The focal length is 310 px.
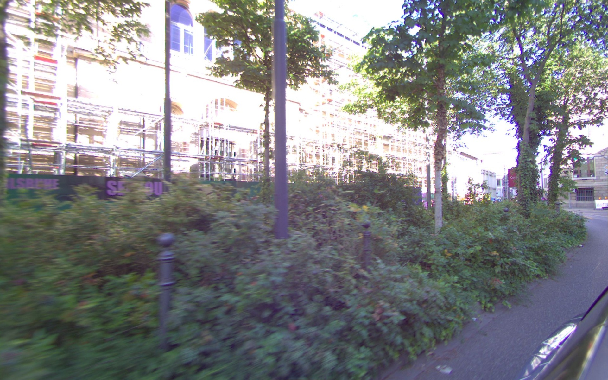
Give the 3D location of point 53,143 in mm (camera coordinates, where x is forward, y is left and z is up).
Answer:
(15325, 12020, 2004)

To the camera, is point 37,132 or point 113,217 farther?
point 37,132

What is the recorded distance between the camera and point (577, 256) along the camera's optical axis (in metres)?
7.31

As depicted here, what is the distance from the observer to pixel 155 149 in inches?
779

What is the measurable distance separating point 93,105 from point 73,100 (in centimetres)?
90

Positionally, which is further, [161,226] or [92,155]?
[92,155]

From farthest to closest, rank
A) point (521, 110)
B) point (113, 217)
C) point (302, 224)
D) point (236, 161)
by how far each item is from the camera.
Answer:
point (236, 161)
point (521, 110)
point (302, 224)
point (113, 217)

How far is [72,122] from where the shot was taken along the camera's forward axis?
1510 cm

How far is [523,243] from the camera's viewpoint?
558cm

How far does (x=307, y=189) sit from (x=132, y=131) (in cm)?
1489

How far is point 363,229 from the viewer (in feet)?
18.6

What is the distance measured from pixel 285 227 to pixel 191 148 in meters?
17.0

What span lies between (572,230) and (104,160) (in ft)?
68.9

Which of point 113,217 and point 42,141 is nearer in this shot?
point 113,217

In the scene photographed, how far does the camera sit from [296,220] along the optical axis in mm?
5277

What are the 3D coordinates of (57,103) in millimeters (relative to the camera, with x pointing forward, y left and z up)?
(15288, 11814, 3897)

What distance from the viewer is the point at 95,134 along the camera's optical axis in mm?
17741

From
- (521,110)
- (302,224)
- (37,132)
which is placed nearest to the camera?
(302,224)

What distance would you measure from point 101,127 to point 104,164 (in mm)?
2100

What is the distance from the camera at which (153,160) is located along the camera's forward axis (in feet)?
61.5

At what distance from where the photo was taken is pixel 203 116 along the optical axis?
857 inches

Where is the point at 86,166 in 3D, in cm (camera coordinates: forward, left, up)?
(1540, 1043, 94)

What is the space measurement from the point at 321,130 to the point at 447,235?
74.6 feet
